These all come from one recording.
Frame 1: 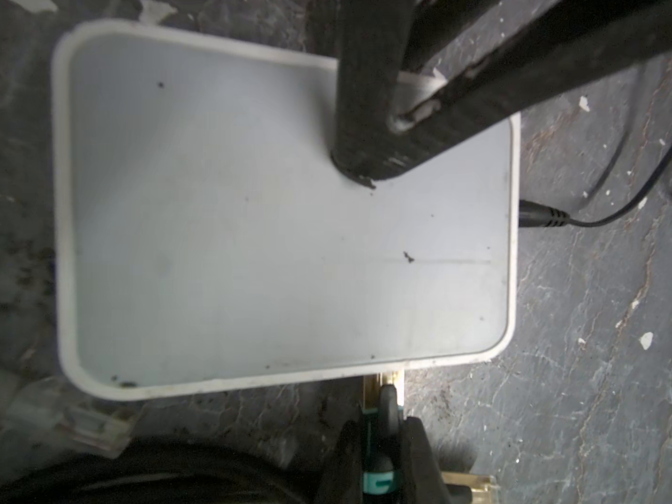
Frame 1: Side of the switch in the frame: left.
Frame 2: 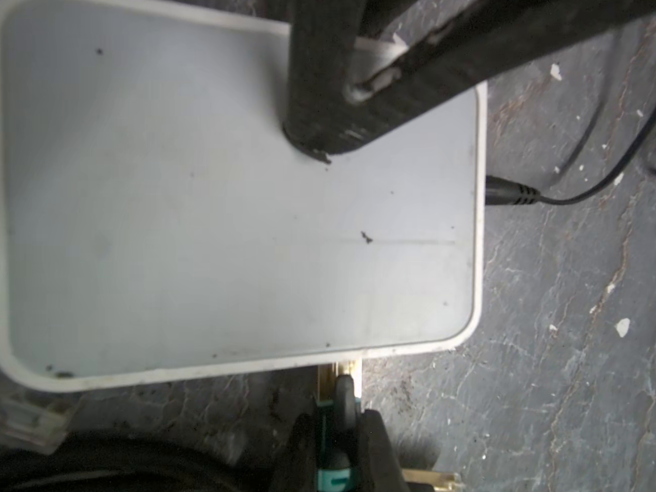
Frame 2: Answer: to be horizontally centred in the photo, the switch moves right.
